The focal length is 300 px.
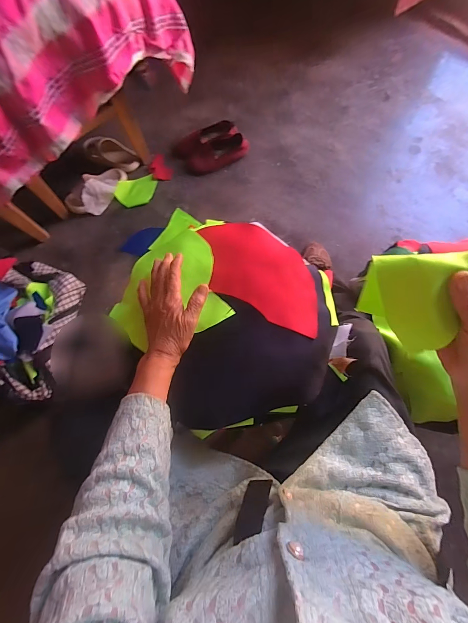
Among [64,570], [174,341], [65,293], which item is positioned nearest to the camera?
[64,570]

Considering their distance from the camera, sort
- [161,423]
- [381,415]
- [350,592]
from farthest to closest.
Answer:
[381,415] > [161,423] > [350,592]

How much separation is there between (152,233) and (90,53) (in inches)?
19.16

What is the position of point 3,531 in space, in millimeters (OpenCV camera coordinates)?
(-868, 831, 1132)

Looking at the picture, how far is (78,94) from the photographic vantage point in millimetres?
688

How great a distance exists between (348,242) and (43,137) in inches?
35.96

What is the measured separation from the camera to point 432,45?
50.48 inches

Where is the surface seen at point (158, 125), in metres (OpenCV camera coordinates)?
(-0.281, -0.699, 1.127)

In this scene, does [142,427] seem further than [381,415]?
No

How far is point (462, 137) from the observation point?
3.711 ft

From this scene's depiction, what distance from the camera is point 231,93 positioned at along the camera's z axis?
1.223m

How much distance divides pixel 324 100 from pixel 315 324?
3.754 feet

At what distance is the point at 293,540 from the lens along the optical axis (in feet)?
0.902

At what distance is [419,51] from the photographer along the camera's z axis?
129.1 cm

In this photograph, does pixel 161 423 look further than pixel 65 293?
No

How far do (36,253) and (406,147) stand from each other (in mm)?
1376

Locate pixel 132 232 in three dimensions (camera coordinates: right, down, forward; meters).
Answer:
(-0.350, -0.273, 1.036)

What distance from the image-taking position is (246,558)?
0.279 metres

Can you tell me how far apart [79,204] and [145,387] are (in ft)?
2.927

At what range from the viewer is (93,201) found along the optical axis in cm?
103.2

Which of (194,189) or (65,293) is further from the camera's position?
(194,189)

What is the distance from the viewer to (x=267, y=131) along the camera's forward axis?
1.137 metres

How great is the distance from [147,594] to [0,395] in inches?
30.45
